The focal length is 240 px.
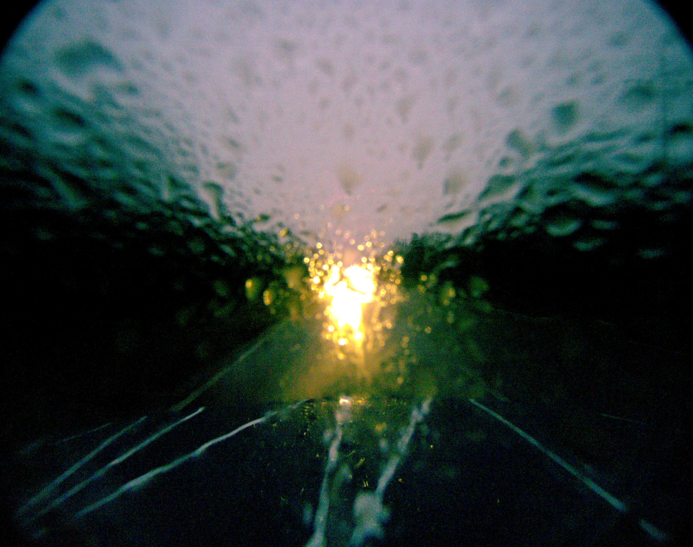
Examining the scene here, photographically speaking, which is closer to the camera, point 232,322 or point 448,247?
point 232,322

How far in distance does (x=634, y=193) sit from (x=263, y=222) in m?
66.1

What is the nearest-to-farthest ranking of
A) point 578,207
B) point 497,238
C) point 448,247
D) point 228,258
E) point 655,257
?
point 655,257, point 578,207, point 228,258, point 497,238, point 448,247

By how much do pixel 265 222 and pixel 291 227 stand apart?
24.0 meters

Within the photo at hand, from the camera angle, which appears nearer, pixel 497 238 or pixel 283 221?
pixel 497 238

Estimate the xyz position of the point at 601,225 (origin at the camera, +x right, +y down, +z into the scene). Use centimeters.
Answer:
(1058, -210, 1013)

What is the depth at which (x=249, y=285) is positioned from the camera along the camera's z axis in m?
20.0

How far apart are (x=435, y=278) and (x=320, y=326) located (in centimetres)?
2235

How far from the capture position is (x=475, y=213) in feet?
64.9

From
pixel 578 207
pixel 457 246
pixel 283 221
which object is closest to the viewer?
pixel 578 207

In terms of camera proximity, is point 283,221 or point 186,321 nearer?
point 186,321

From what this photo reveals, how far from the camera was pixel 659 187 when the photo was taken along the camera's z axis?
816 centimetres

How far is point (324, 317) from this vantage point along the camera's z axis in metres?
9.57

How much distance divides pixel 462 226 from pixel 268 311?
17252 mm

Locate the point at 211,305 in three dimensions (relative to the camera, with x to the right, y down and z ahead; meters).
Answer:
(-6.96, 1.48, 12.45)

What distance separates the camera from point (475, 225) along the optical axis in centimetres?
1846

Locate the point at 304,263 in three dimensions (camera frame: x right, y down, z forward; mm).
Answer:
(-9507, -2782, 52873)

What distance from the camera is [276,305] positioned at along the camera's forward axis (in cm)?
1455

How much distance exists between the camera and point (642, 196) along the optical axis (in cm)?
932

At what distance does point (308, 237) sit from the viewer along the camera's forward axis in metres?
59.9

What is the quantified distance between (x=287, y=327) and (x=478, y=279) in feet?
53.4

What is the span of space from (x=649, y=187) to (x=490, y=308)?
7771 mm

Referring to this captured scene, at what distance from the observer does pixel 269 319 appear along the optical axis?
363 inches
